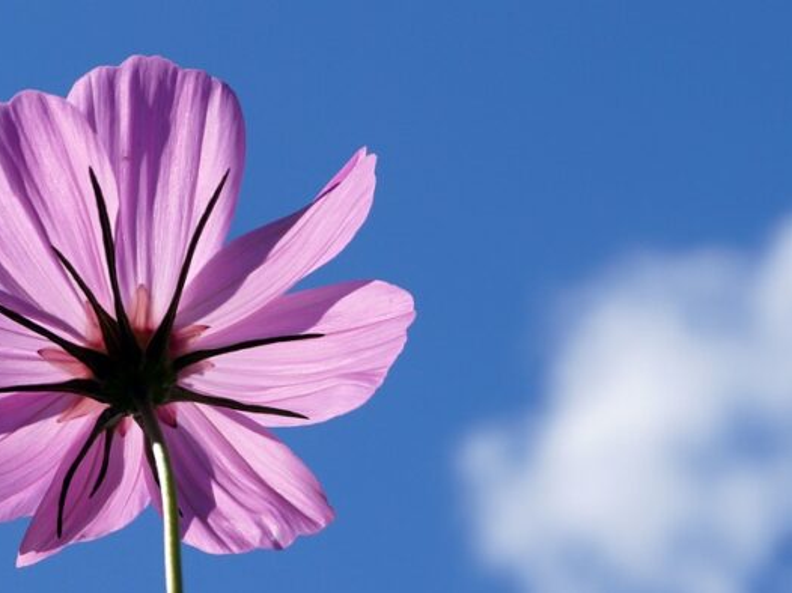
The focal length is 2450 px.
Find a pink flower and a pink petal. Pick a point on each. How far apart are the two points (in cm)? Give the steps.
Pink flower: at (118, 316), depth ≈ 33.0 cm
Pink petal: at (164, 166), depth ≈ 32.8 cm
Gap in the image plane ≈ 2.1 cm
Depth gap = 33.0 − 32.8 = 0.2 cm
Straight-line distance = √(gap in the image plane² + depth gap²) = √(2.1² + 0.2²) = 2.1 cm
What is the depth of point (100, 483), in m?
0.337
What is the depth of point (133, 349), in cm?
33.1
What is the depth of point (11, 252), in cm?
33.2
